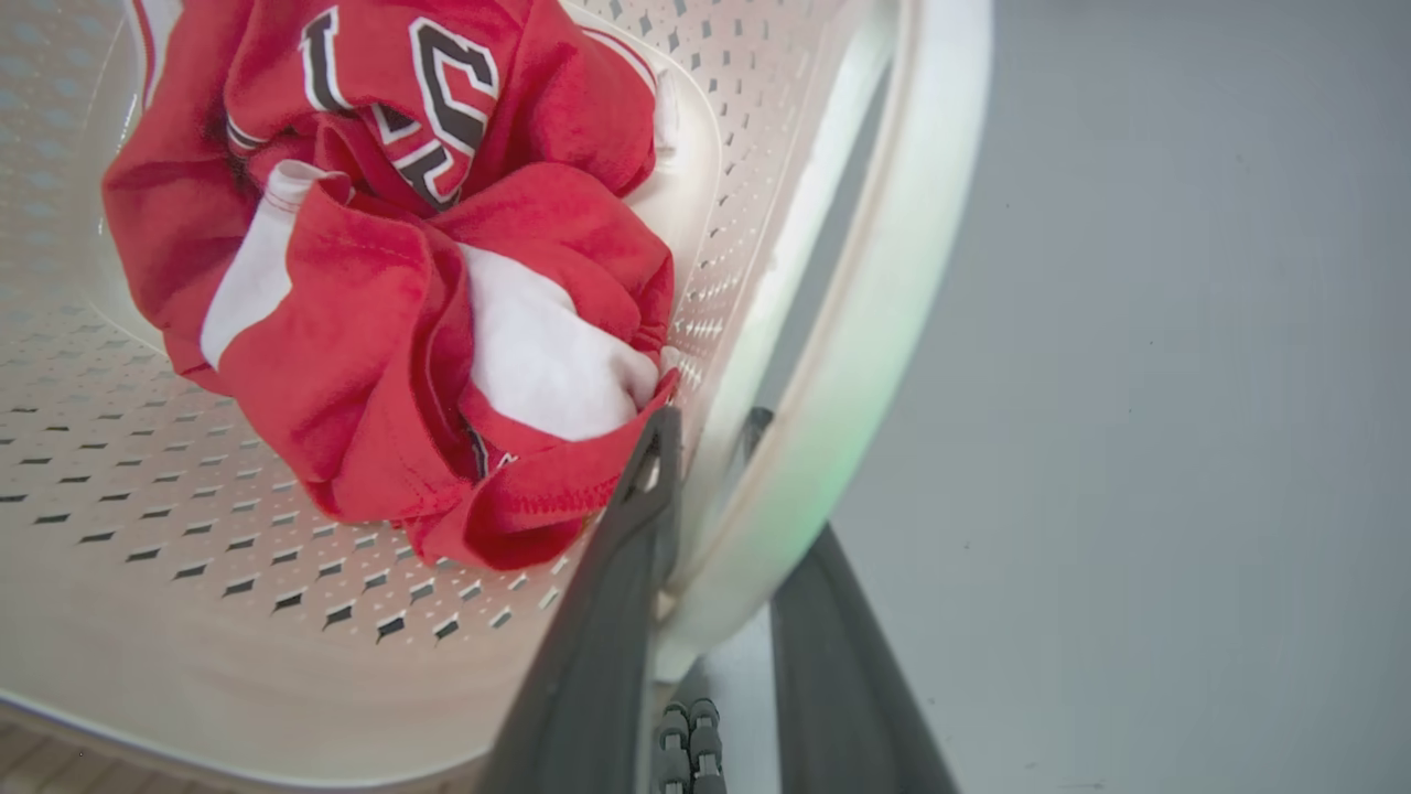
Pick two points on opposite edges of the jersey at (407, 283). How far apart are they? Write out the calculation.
Actual span ≈ 17.7 cm
Edges: (129, 283), (672, 283)
Apparent span = 672 − 129 = 543 px
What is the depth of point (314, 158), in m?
0.151
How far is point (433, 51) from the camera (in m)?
0.156
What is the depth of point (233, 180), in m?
0.164
